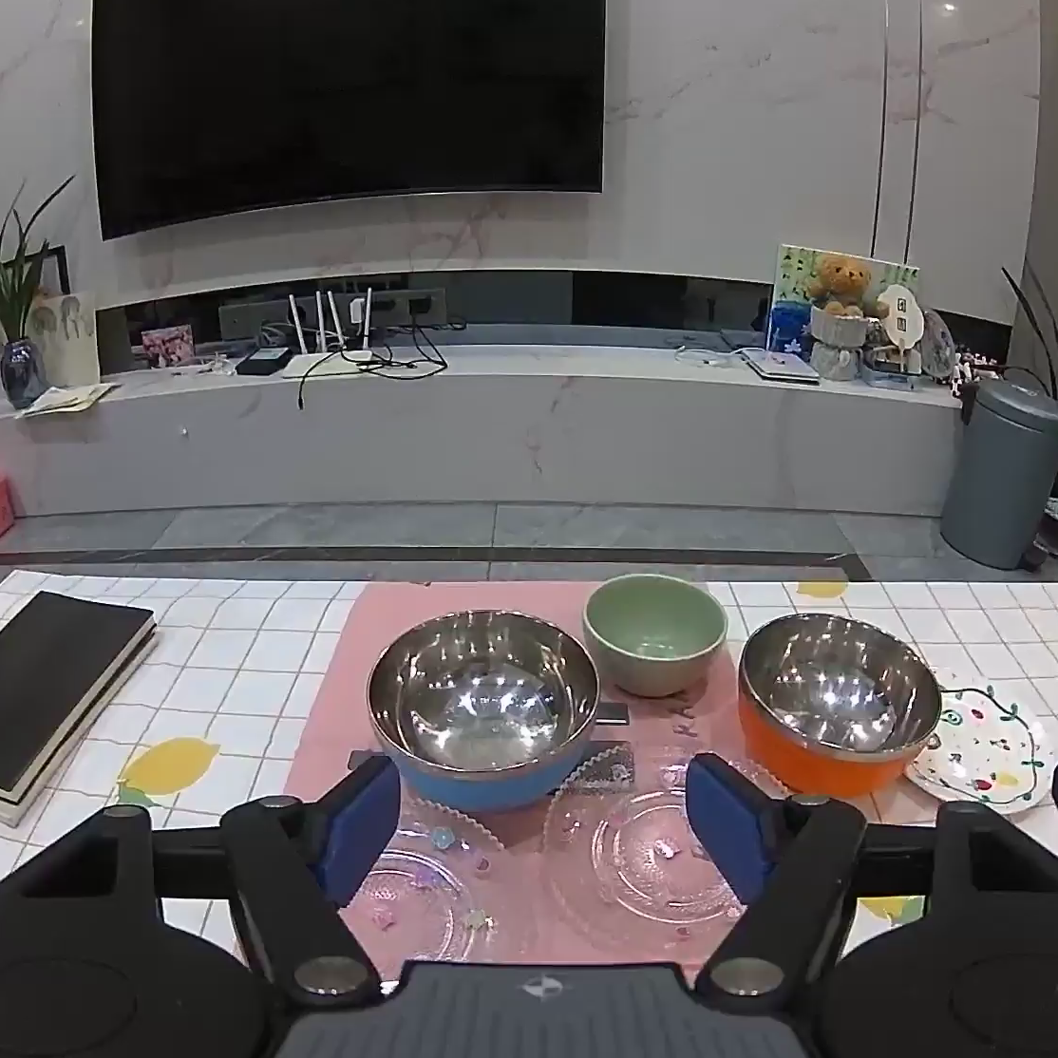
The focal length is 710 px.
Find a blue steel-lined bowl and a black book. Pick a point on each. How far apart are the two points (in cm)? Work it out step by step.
Blue steel-lined bowl: at (483, 708), depth ~ 41.0 cm
Black book: at (30, 693), depth ~ 42.0 cm
Offset in the image plane ~ 34.0 cm
Depth offset = 42.0 - 41.0 = 1.0 cm
Distance = sqrt(offset in the image plane**2 + depth offset**2) = sqrt(34.0**2 + 1.0**2) = 34.0 cm
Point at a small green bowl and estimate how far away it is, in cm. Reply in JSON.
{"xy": [654, 633], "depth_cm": 50.0}
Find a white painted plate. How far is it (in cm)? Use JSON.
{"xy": [985, 750], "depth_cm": 41.7}
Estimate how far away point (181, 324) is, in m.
1.584
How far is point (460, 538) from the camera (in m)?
1.450
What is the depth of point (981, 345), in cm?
156.1
